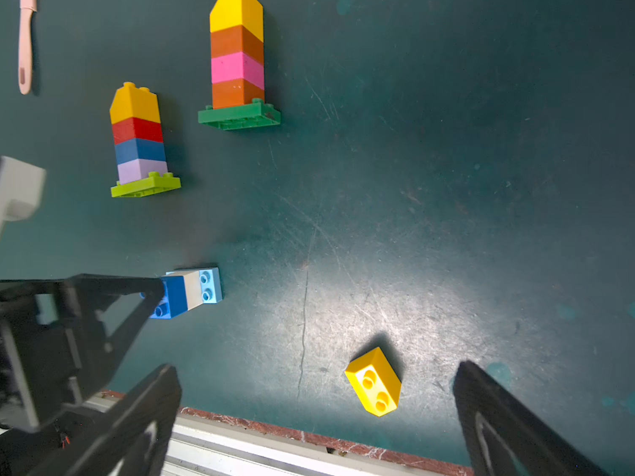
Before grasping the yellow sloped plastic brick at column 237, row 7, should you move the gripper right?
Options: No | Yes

No

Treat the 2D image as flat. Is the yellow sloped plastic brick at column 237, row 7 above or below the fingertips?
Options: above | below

above

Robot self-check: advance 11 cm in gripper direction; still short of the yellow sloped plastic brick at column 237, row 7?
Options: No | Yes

Yes

